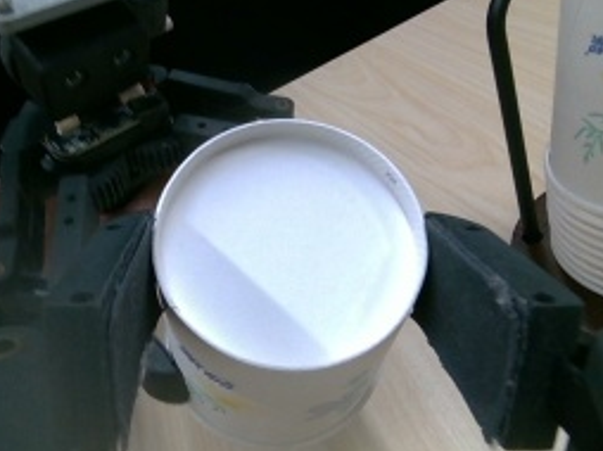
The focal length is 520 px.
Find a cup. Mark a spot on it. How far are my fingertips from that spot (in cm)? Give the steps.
Where the fingertips would meet: pixel (282, 247), depth: about 11.2 cm
Cup: pixel (288, 252), depth: about 8.9 cm
Ahead = object depth - fingertip depth = 8.9 - 11.2 = -2.3 cm
Right of the fingertips: about -0.1 cm
Down from the fingertips: about 0.0 cm
Distance = sqrt(ahead^2 + right^2 + down^2) = sqrt((-2.3)^2 + (-0.1)^2 + 0.0^2) = 2.3 cm
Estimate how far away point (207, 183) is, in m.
0.095
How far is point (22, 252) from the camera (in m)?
0.161
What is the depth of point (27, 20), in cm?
15.0
